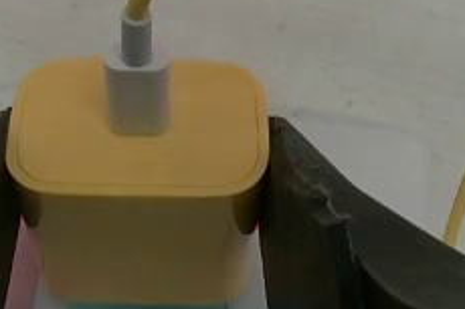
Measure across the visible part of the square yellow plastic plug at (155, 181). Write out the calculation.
Real size ≈ 3.7 cm
Opposite edges: (17, 181), (259, 181)
Apparent size = 259 - 17 = 242 px
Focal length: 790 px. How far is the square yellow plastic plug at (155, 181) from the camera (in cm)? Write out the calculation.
Depth = focal length * real size / apparent size = 790 * 3.7 / 242 = 12.1 cm
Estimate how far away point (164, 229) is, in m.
0.129
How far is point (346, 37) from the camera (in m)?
0.228
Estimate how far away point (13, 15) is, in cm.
23.9
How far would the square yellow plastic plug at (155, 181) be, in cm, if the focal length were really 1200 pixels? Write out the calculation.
Depth = focal length * real size / apparent size = 1200 * 3.7 / 242 = 18.3 cm
